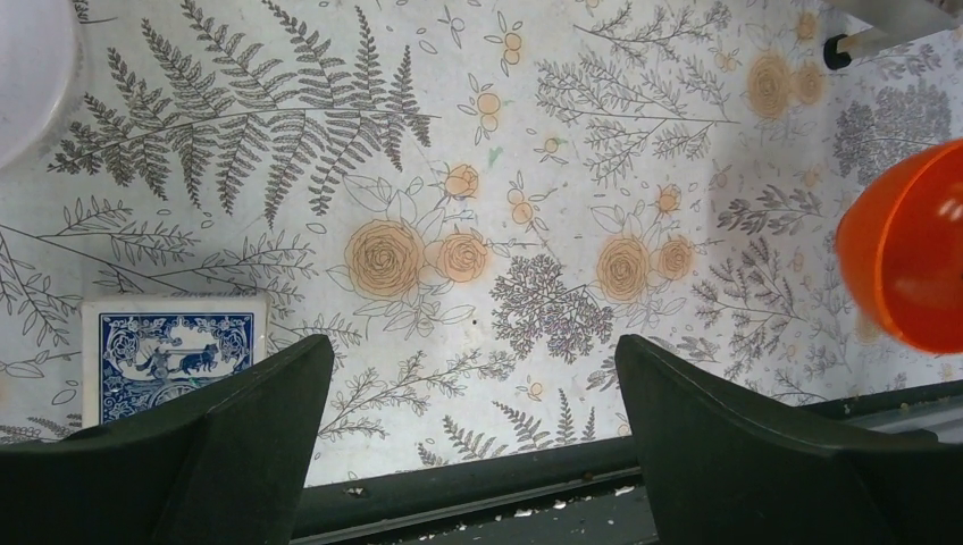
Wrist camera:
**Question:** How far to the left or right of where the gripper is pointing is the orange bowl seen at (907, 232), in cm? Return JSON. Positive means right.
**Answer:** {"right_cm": 24.2}

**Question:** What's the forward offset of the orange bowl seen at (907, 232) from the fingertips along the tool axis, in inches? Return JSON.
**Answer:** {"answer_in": 4.5}

